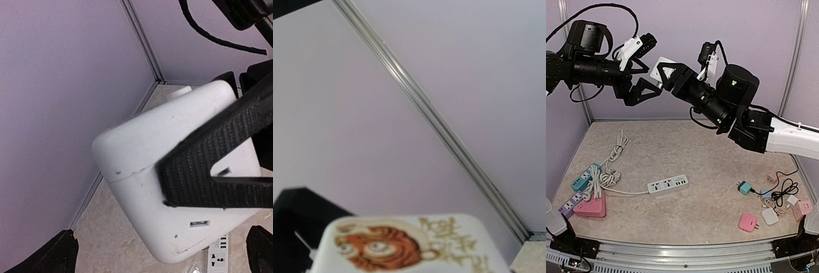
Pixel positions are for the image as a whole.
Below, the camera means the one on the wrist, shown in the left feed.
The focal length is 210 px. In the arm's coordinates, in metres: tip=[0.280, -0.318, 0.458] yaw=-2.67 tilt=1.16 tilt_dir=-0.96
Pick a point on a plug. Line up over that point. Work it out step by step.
Plug: at (137, 201)
Going straight down, the gripper lands at: (160, 241)
Gap right in the image ~ 0.008 m, ignoring height (the point only appears left of the landing spot because of the viewpoint)
Gap up in the image ~ 0.004 m
Image right, in the arm's axes = (cos(yaw), sin(yaw)) = (cos(-2.67), sin(-2.67)) = (-0.891, -0.454)
Image up, in the arm's axes = (-sin(yaw), cos(yaw)) = (0.454, -0.891)
Move = gap right * image right + gap up * image up = 0.008 * (-0.891, -0.454) + 0.004 * (0.454, -0.891) = (-0.005, -0.007) m
New position = tip + move = (0.280, -0.318) + (-0.005, -0.007) = (0.275, -0.325) m
Distance to move = sqrt((-0.005)**2 + (-0.007)**2) = 0.009 m
Already lined up (within 0.02 m)? 0.009 < 0.02, so yes
